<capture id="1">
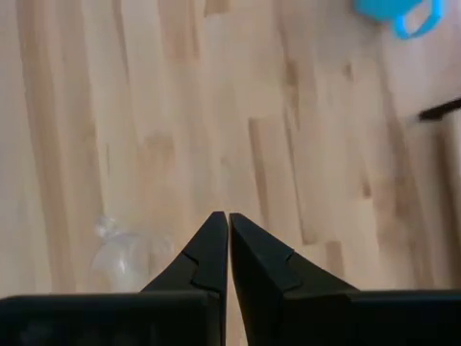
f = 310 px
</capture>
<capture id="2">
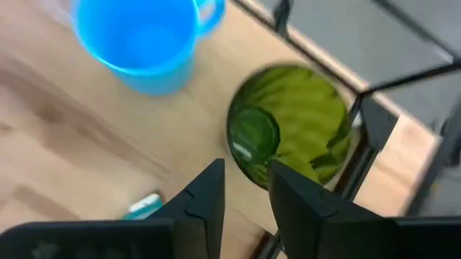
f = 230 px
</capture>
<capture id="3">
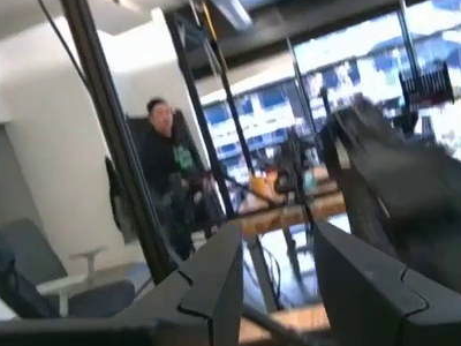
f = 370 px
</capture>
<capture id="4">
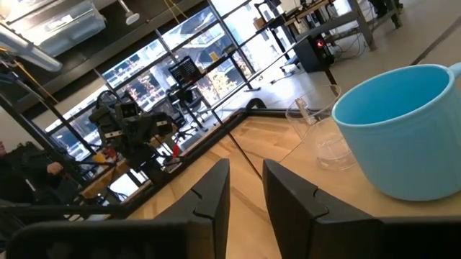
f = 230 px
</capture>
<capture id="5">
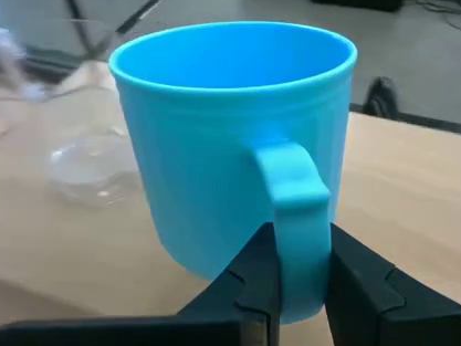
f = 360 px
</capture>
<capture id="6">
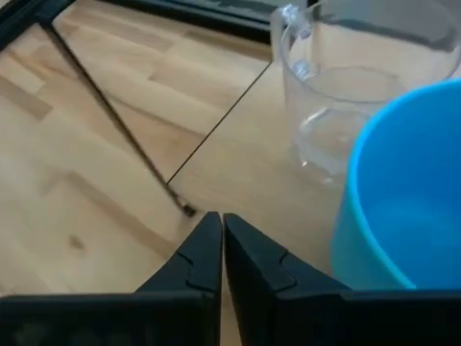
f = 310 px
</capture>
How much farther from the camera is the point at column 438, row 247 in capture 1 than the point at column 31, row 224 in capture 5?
15.0 cm
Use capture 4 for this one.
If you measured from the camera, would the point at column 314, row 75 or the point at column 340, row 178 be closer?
The point at column 340, row 178
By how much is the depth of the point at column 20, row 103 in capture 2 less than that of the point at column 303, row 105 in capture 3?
427.6 cm
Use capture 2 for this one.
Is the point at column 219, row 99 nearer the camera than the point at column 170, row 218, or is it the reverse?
The point at column 170, row 218
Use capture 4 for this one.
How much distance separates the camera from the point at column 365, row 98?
Approximately 22.8 cm
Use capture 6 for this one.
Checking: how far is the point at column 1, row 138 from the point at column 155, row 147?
Approximately 21.7 cm
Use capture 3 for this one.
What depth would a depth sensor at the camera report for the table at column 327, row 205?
Approximately 164.7 cm
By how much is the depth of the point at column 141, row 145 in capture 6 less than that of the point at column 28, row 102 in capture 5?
8.9 cm
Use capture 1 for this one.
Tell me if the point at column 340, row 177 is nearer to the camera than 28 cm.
No
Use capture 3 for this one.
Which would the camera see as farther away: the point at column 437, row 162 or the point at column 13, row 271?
The point at column 13, row 271
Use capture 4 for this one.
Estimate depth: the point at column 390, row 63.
Approximately 250.4 cm
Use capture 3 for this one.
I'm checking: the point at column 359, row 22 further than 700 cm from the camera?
No
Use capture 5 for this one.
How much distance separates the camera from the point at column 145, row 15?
Approximately 239.3 cm
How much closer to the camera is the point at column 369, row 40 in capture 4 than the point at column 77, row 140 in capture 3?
118.9 cm
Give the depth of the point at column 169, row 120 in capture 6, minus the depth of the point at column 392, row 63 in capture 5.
-144.0 cm
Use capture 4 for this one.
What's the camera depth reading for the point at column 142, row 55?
Approximately 435.4 cm
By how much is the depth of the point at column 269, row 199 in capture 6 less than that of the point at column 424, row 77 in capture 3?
374.6 cm
